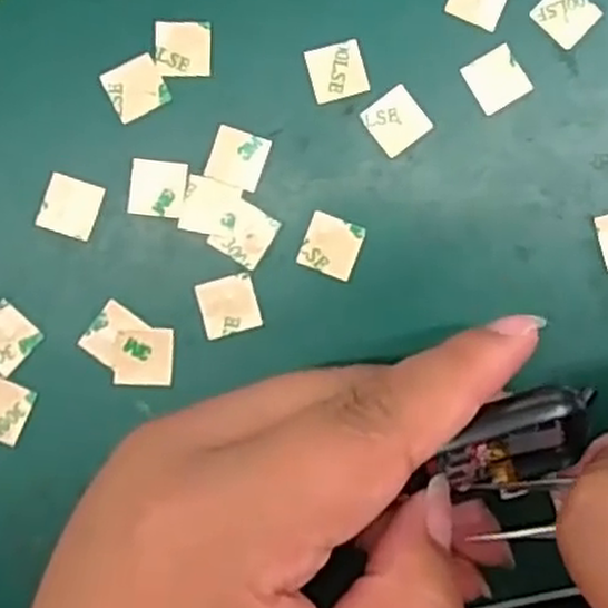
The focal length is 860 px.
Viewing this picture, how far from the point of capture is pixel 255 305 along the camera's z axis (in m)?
0.241

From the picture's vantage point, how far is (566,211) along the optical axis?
0.234 metres

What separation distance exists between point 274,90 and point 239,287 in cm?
5.6

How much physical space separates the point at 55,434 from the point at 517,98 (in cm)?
15.6

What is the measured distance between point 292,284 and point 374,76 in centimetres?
6.3

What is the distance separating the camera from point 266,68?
23.6 cm

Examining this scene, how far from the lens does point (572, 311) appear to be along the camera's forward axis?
0.236 metres

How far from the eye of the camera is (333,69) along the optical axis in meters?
0.235

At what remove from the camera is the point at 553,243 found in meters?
0.235

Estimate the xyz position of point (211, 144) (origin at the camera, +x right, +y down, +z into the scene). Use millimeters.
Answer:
(-26, -45, 239)

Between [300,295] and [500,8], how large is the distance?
0.099 metres

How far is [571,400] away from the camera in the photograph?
0.194 m

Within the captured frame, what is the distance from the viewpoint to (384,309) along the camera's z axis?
24.0 cm

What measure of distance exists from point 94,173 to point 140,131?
0.017 metres

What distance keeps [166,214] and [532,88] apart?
0.108 metres

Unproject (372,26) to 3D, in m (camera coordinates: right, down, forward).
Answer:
(0.019, -0.078, 0.233)

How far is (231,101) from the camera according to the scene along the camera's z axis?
0.237 meters

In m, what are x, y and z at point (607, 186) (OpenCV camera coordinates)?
(0.085, -0.033, 0.233)
